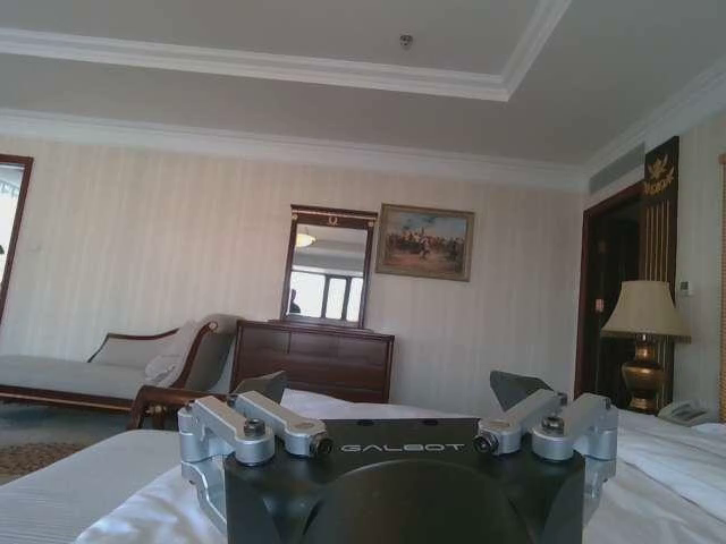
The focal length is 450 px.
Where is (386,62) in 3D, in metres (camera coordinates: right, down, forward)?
(0.142, -1.358, 2.827)

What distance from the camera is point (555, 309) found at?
371.2cm

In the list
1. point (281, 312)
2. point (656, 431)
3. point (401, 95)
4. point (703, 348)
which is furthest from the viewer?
point (281, 312)

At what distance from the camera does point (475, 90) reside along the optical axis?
2.901 m

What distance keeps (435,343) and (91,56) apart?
317.9cm

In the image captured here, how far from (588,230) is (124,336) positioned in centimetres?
388.4

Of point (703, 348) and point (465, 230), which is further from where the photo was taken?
point (465, 230)

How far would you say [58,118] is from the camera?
3.824 meters

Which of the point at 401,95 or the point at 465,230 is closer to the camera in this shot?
the point at 401,95

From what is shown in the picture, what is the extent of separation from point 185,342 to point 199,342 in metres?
0.158

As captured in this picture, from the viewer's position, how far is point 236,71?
2.905 metres

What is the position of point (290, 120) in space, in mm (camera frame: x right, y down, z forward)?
(-570, -1224, 3496)

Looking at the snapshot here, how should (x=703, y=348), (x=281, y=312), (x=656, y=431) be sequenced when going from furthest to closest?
(x=281, y=312), (x=703, y=348), (x=656, y=431)

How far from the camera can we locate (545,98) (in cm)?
283.1

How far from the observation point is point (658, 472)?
3.368ft

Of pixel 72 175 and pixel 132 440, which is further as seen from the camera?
pixel 72 175

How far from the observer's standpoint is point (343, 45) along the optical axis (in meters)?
2.700

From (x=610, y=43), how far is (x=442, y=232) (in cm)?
181.5

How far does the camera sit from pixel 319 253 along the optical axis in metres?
3.720

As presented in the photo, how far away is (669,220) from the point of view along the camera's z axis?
2.636m

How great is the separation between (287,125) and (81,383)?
2404mm

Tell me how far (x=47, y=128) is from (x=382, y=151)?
292.5 centimetres

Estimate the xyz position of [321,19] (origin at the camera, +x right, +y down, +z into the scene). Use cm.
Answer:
(-23.6, -144.0, 249.0)
